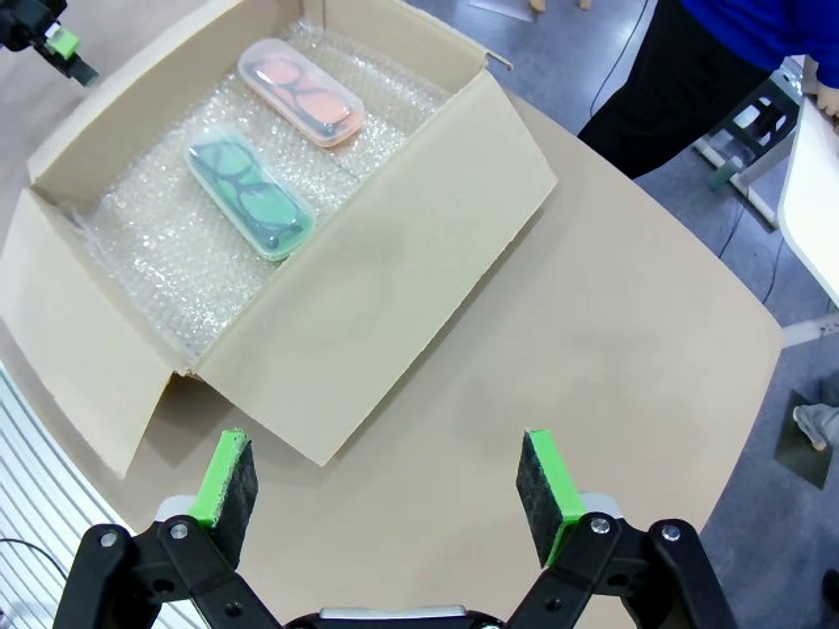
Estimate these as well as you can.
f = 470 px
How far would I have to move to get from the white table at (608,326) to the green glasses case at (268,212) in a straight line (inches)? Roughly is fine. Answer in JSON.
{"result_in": 13}
